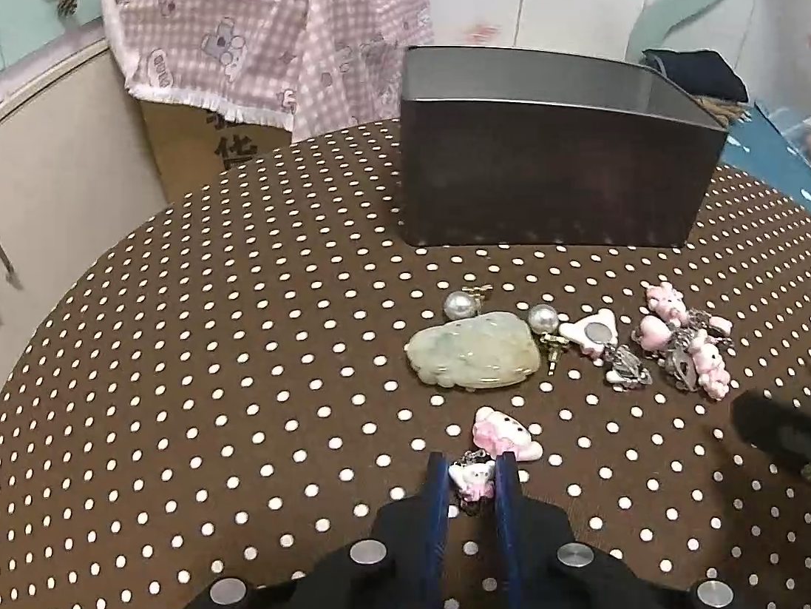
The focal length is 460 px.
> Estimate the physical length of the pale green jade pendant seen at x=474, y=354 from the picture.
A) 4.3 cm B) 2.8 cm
A)
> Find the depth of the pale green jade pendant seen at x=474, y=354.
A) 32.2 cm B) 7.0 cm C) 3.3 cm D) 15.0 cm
D)
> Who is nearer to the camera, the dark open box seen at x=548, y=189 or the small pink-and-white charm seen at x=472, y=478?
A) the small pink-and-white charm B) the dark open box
A)
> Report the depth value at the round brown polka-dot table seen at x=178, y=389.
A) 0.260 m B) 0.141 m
B)
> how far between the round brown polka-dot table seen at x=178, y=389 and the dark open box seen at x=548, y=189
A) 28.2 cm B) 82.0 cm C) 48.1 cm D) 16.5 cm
D)
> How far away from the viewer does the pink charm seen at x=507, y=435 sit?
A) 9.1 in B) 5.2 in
B)
